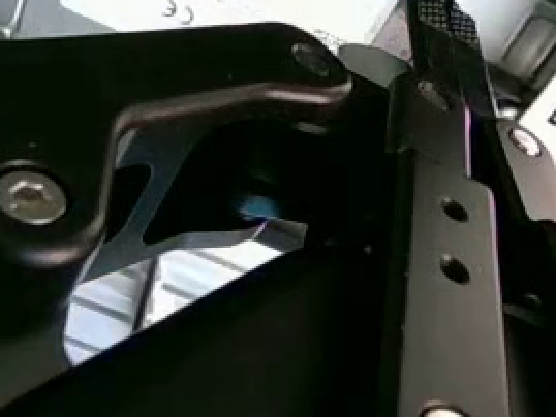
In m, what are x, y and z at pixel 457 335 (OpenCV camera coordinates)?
(0.017, 0.012, 0.076)

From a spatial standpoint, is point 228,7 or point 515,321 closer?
point 515,321

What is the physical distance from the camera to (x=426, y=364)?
0.234 feet

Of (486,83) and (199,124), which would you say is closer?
(199,124)

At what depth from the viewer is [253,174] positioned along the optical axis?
111 millimetres

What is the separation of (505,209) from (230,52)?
43mm

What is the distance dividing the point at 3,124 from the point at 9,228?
0.014m

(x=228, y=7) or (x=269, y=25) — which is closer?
(x=269, y=25)

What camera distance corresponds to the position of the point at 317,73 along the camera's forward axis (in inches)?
4.40

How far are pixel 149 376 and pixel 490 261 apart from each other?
0.038 m

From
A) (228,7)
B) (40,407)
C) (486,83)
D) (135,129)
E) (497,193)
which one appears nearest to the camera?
(40,407)

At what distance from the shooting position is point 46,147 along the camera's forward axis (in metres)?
0.081

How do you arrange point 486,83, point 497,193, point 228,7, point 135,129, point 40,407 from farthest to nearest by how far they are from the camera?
point 228,7
point 486,83
point 497,193
point 135,129
point 40,407

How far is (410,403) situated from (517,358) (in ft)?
0.086

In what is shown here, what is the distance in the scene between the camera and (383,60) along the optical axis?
0.452 feet

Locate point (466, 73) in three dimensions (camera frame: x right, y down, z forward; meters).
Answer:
(0.032, -0.023, 0.137)

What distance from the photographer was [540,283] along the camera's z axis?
3.89 inches

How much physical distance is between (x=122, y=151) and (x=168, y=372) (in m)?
0.028

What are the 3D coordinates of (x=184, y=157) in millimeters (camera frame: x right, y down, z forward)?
(-11, -6, 101)

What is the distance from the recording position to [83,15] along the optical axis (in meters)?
0.223

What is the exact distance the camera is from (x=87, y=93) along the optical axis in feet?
0.294

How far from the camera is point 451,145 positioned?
0.112m

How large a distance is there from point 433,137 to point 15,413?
0.222 ft
